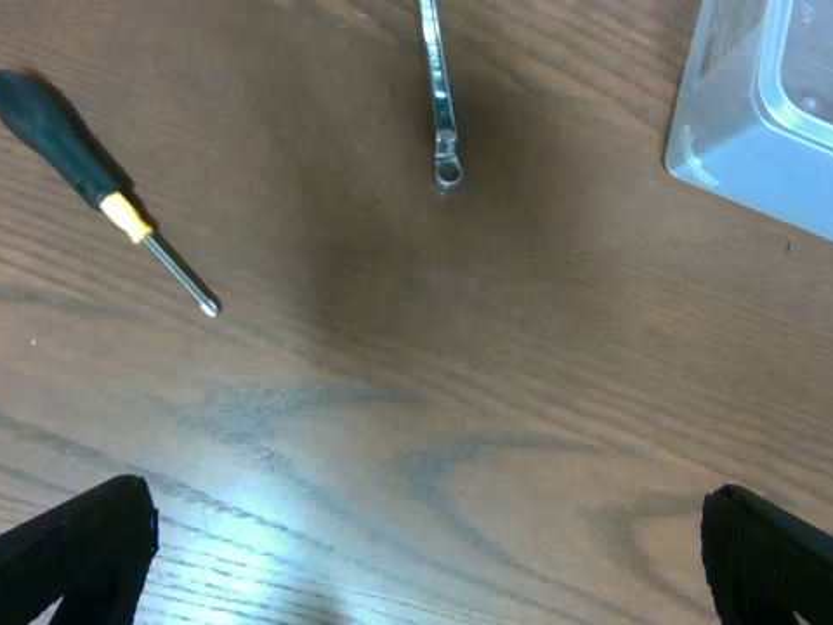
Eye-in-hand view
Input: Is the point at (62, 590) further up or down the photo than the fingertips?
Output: Down
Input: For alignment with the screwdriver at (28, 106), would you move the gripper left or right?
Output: Left
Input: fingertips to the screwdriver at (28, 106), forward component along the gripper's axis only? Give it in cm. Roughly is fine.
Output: Approx. 20 centimeters
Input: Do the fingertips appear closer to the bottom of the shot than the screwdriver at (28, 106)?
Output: Yes
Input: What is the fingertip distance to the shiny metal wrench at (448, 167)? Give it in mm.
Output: Approx. 236 millimeters
